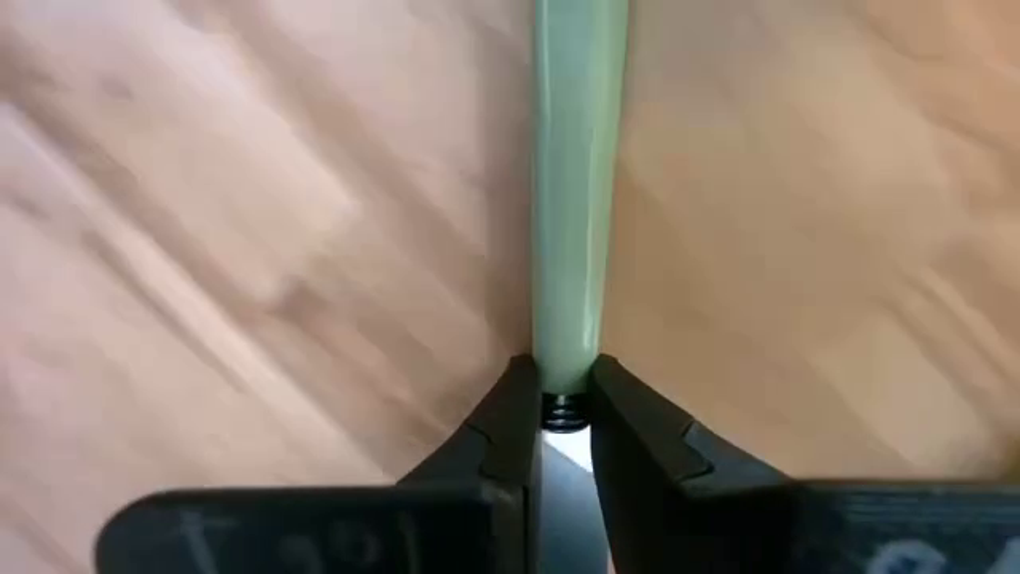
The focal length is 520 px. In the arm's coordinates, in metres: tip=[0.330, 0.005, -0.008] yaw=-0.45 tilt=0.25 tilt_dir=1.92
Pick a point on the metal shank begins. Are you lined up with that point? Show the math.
Metal shank begins: pixel (557, 408)
Going straight down, the gripper lands at: (570, 374)
Error right in the image ≈ -0.001 m
Error up in the image ≈ -0.003 m
Image right, in the arm's axes = (cos(yaw), sin(yaw)) = (cos(-0.45), sin(-0.45)) = (0.900, -0.435)
Image up, in the arm's axes = (-sin(yaw), cos(yaw)) = (0.435, 0.900)
Move = error right × image right + error up × image up = -0.001 × (0.900, -0.435) + (-0.003) × (0.435, 0.900) = (-0.002, -0.002) m
New position = tip + move = (0.330, 0.005) + (-0.002, -0.002) = (0.328, 0.003) m
Length of the move = √((-0.002)² + (-0.002)²) = 0.003 m
Lined up (within 0.02 m)? 0.003 < 0.02, so yes
